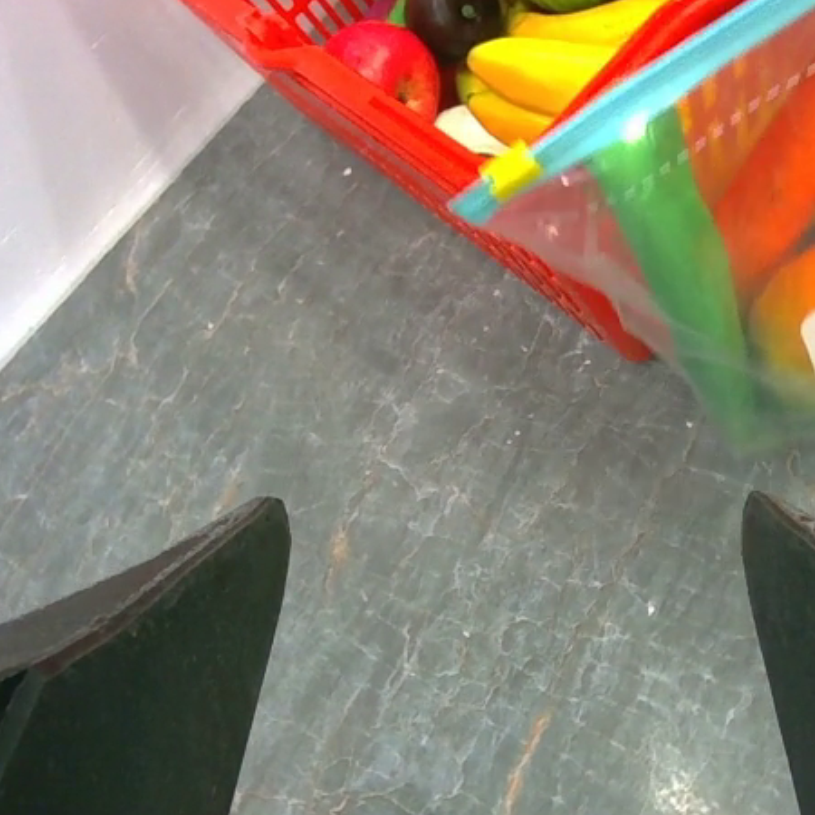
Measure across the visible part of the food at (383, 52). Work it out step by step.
Actual size ≈ 6.5 cm
Edges: (346, 28), (438, 89)
Size in pixels = √((438 - 346)² + (89 - 28)²) = 110 px
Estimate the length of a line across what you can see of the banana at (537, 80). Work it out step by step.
Actual size ≈ 3.3 cm
Edges: (534, 109), (543, 39)
Size in pixels = √((543 - 534)² + (109 - 39)²) = 71 px
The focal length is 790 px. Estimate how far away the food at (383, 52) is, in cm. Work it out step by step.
Depth = focal length · actual size / size in pixels = 790 · 6.5 / 110 = 46.7 cm
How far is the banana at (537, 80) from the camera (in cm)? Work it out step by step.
Depth = focal length · actual size / size in pixels = 790 · 3.3 / 71 = 36.7 cm
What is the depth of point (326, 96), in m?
0.294
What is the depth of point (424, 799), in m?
0.424
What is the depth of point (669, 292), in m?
0.251
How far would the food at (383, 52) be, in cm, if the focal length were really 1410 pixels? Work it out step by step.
Depth = focal length · actual size / size in pixels = 1410 · 6.5 / 110 = 83.3 cm
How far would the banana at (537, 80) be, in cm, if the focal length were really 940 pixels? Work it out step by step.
Depth = focal length · actual size / size in pixels = 940 · 3.3 / 71 = 43.7 cm
